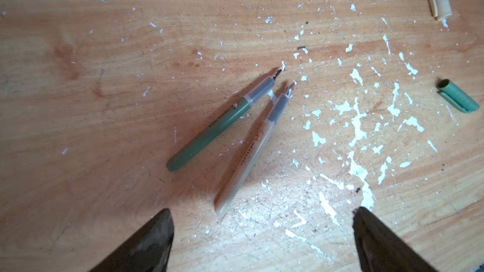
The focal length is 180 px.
Query: If the gripper traveled in a straight line from the camera to each object, which trip would be longer, the green cap located at [458, 96] or the thin green pen located at [213, 131]?
Result: the green cap
Query: To avoid crossing, the arm entering from the image's left edge should take which object, the green cap located at [458, 96] or the thin green pen located at [213, 131]?
Result: the thin green pen
Query: If the gripper slid straight sideways into the green cap located at [458, 96], which side of the green cap located at [458, 96], as the camera sees it, would not take the hit, left or right?
Result: right
